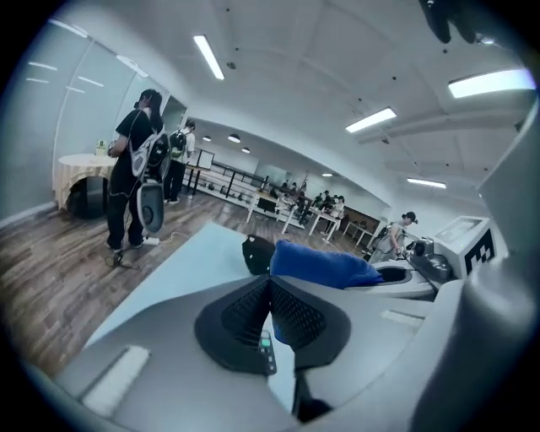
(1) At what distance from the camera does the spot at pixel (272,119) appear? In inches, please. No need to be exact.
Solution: 124 inches
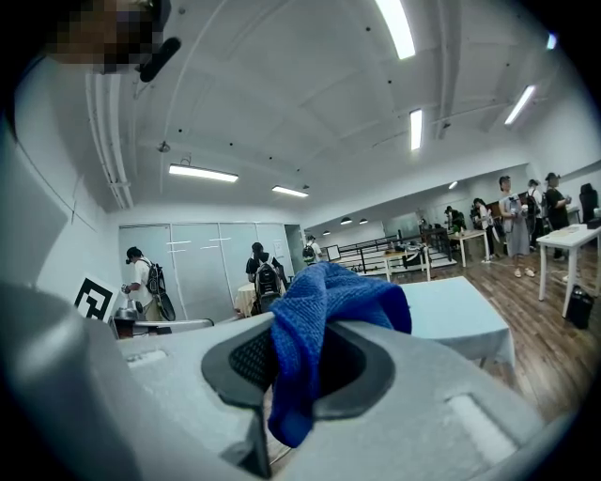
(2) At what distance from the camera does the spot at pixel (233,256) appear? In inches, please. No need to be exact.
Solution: 129 inches
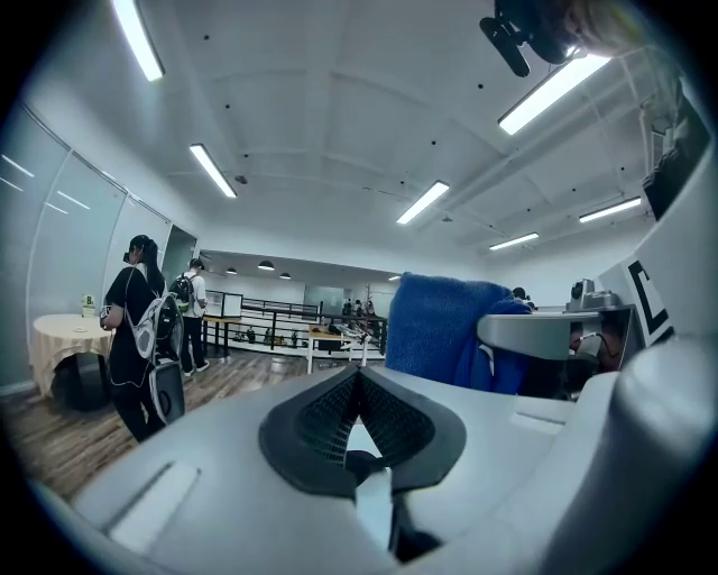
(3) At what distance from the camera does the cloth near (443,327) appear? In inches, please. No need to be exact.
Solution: 5 inches
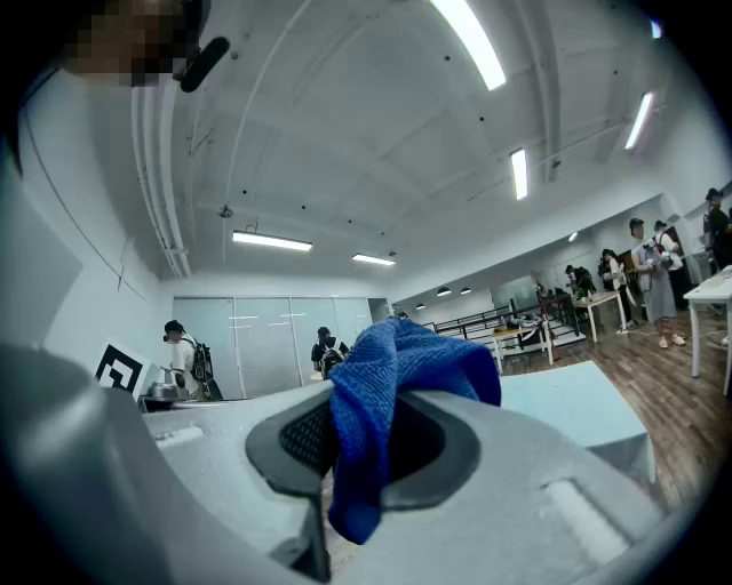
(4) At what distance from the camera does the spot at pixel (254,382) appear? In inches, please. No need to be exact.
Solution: 98 inches
